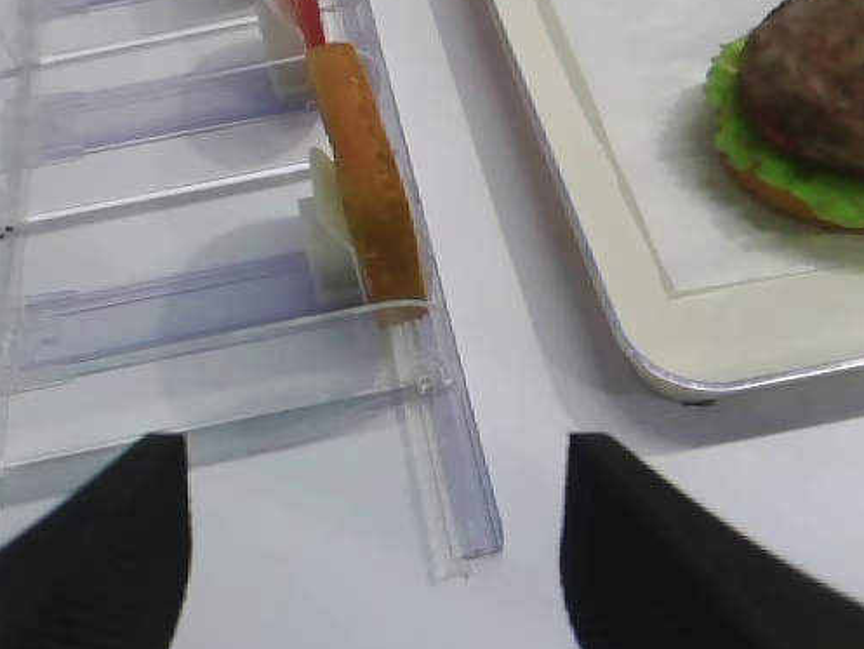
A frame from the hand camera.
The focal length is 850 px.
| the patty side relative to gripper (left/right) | right |
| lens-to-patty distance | 12.4 inches |
